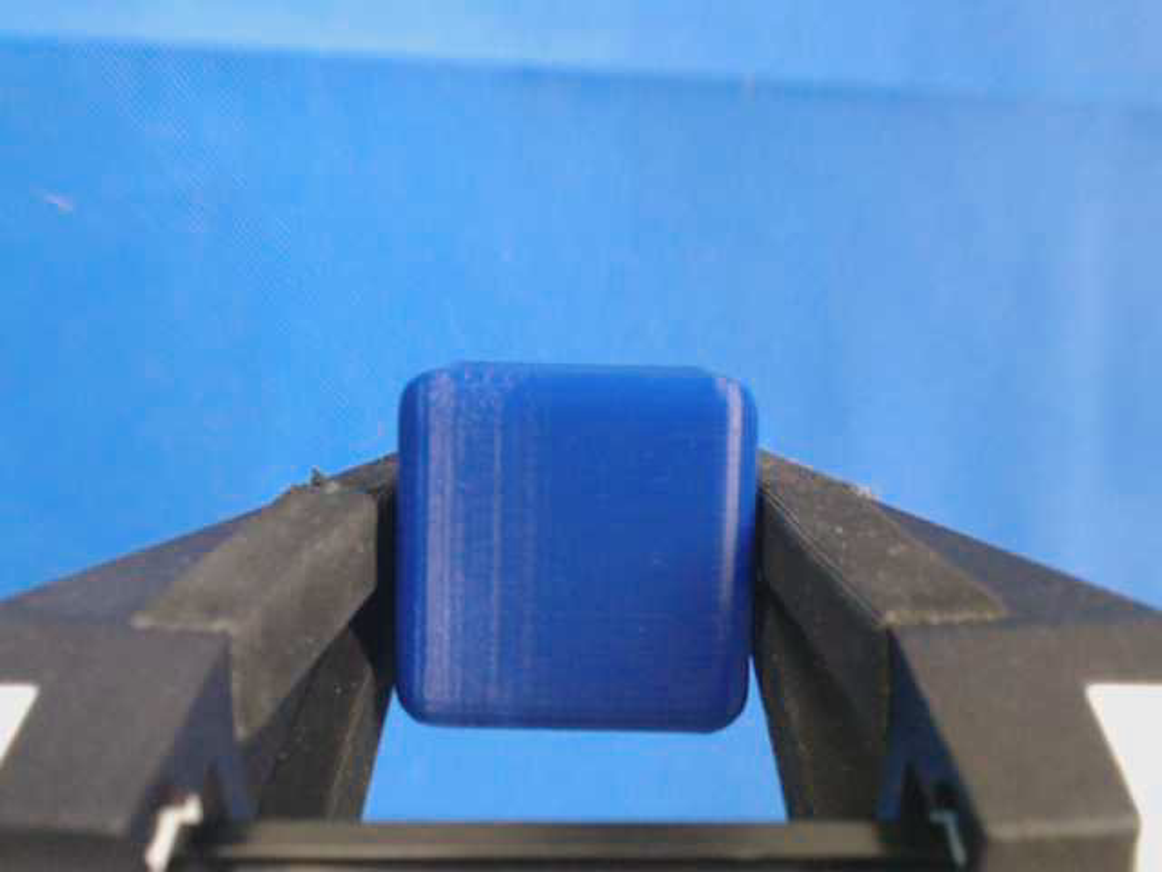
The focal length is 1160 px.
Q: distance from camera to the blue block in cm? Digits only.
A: 12.6
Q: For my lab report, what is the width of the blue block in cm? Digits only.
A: 4.0
